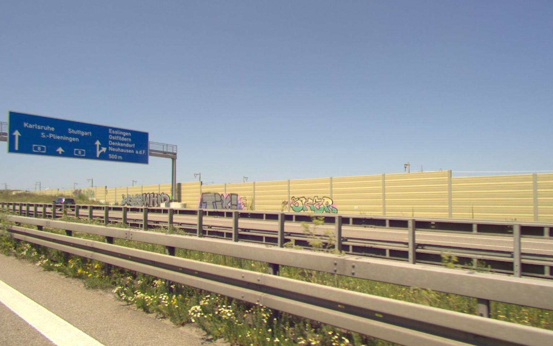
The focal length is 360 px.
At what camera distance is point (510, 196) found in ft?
75.6

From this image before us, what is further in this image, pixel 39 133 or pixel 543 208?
pixel 39 133

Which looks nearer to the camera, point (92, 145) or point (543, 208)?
point (543, 208)

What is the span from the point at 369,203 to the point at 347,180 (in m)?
2.76

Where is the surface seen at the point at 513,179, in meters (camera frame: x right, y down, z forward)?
(15.25, 0.42, 23.05)

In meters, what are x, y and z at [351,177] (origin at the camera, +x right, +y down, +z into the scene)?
(6.47, 0.42, 30.80)

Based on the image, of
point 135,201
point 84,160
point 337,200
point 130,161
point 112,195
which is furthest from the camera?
point 112,195

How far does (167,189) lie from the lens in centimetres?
5083

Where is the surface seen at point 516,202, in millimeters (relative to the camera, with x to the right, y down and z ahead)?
(15326, 1836, 22783)

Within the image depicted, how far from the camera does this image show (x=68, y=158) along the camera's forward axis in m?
38.2

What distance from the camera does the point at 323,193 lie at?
107 ft

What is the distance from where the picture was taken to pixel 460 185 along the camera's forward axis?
25073 mm

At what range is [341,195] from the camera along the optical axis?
103 feet

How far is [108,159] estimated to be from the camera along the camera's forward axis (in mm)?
41298

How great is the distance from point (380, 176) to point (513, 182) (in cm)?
920

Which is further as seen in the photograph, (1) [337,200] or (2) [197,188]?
(2) [197,188]

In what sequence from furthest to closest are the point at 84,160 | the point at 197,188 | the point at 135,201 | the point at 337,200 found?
the point at 135,201 > the point at 197,188 > the point at 84,160 > the point at 337,200

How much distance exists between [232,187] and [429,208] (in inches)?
875

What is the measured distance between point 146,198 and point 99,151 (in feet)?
50.1

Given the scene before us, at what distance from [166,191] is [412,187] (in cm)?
3535

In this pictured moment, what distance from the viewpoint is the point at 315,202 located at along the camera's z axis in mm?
33202

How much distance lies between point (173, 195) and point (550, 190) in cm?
3991

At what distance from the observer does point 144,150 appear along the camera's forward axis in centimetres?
4478
